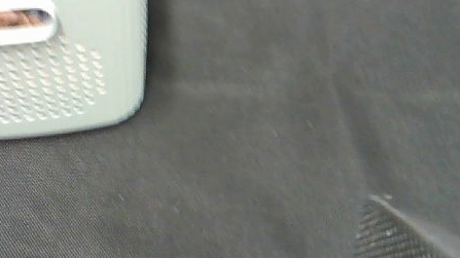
Toward which side of the frame must the perforated basket at (70, 74) be moved to get to the grey cloth at (177, 236)? Say left or right. -> Right
Which vertical direction in the image should the gripper move in to avoid contact with the grey cloth at (177, 236)? -> Up
Measured from the perforated basket at (70, 74), is the grey cloth at (177, 236) up or down in the camera frame? -> Down
Moving forward 10 cm, would the gripper's fingertips go farther than the grey cloth at (177, 236)? -> Nope
